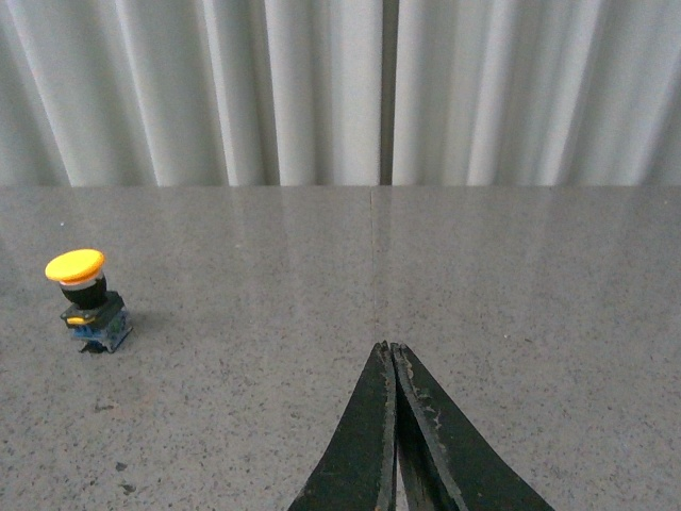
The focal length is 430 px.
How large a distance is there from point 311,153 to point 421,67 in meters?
0.207

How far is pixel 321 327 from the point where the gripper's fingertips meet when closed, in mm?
266

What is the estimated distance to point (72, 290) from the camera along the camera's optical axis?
0.991 feet

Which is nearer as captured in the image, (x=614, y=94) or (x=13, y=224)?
(x=13, y=224)

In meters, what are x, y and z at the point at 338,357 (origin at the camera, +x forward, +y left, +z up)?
(0.332, 0.002, -0.076)

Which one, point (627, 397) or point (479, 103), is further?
point (479, 103)

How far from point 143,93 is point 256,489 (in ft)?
1.863

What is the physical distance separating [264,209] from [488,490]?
54.2 cm

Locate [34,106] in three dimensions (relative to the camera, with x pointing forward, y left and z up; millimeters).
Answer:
(641, 468, 235)

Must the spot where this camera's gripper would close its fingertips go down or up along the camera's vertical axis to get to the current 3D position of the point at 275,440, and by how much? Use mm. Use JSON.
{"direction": "down", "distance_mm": 91}

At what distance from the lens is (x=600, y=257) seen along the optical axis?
1.518 ft

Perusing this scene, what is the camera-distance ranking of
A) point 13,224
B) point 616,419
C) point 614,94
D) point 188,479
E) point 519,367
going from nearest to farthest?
point 188,479, point 616,419, point 519,367, point 13,224, point 614,94

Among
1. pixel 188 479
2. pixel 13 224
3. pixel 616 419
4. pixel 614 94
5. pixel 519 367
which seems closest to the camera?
pixel 188 479

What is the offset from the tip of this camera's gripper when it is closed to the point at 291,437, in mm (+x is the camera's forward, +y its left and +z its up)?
(169, 40, -90)

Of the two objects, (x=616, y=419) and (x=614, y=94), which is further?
(x=614, y=94)

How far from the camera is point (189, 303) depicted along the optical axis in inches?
15.46

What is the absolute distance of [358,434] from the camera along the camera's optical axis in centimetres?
6.8

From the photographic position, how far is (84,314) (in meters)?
0.312

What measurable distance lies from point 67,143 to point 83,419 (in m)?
0.519

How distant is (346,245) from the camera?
48.9 centimetres

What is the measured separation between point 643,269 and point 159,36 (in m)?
0.665

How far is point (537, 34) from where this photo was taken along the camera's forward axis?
573 mm

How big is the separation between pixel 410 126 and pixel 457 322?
35.9 cm

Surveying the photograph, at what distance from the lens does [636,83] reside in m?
0.597

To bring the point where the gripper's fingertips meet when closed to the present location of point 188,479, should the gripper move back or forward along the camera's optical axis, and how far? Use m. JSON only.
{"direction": "forward", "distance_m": 0.145}

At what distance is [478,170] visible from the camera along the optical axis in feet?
2.151

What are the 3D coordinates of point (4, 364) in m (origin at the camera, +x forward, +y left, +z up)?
(0.325, 0.260, -0.081)
